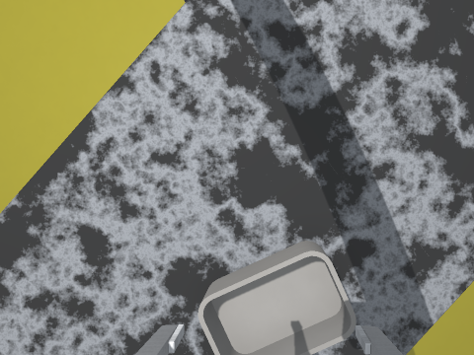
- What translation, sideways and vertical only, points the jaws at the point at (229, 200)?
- 5.2 cm left and 2.8 cm up
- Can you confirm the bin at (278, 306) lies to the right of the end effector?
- yes
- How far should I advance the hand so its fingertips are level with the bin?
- roughly 27.3 cm
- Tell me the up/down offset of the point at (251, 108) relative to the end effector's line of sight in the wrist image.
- 14.6 cm up
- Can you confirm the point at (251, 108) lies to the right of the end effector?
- no
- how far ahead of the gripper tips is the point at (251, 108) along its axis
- roughly 27.3 cm
